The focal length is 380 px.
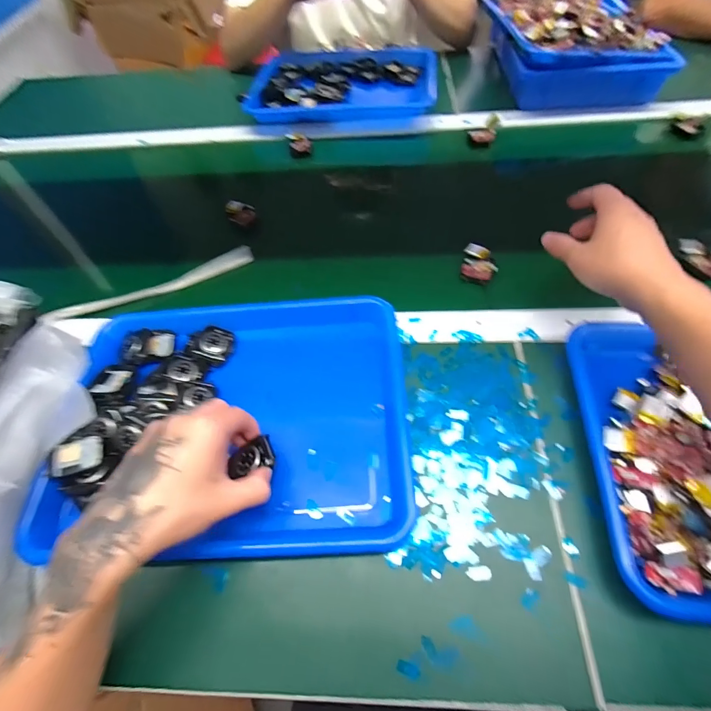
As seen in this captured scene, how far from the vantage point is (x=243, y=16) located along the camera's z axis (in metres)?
0.701

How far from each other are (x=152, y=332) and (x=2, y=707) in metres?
0.310

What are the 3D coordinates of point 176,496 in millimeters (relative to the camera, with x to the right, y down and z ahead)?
(-117, 92, 246)

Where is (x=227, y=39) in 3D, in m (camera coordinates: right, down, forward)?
(-0.249, -0.614, 0.730)

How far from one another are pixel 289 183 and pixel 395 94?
0.463m

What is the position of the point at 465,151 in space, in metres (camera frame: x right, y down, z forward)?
(0.187, -0.346, 0.636)

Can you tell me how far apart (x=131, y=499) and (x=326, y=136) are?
0.616 meters

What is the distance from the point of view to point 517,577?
299 millimetres

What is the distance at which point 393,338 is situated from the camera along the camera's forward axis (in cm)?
38.8

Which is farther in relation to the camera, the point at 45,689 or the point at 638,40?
the point at 638,40

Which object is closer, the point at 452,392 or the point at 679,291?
the point at 679,291

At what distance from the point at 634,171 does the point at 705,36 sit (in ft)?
1.360

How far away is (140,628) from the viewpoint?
28.9 cm

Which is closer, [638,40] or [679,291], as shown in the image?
[679,291]

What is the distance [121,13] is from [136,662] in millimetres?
2045

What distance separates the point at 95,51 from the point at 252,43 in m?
1.258

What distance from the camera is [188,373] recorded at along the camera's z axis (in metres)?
0.391

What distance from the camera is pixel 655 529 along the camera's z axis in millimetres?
294

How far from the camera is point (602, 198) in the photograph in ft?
1.132

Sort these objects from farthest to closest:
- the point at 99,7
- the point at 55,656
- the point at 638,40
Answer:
the point at 99,7, the point at 638,40, the point at 55,656

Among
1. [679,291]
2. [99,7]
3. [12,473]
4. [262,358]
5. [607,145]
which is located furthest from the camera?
[99,7]

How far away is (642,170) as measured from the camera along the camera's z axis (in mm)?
1097

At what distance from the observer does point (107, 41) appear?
1.458 m
